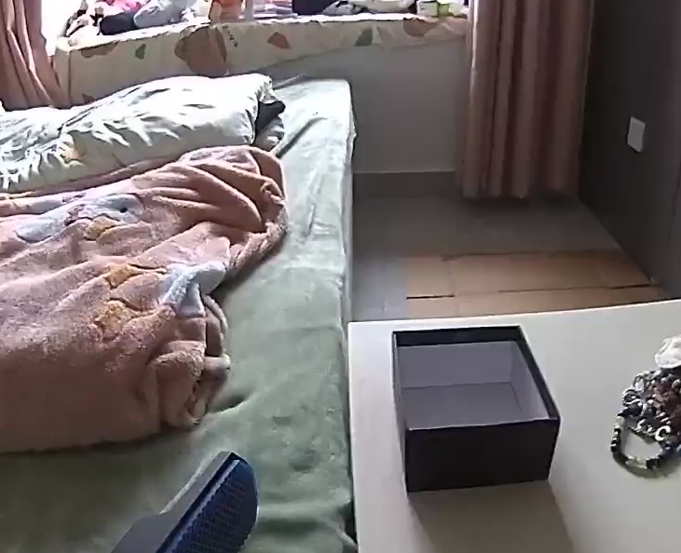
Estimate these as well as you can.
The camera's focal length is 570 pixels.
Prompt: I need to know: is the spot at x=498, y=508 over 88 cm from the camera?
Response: no

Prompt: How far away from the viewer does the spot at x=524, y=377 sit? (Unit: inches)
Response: 16.7 in

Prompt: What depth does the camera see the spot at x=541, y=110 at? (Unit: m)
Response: 1.781 m

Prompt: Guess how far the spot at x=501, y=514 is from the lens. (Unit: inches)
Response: 13.9 in

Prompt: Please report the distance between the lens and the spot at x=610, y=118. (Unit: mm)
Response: 1672 mm

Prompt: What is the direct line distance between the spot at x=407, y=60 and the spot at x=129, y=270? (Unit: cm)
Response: 157.7 cm

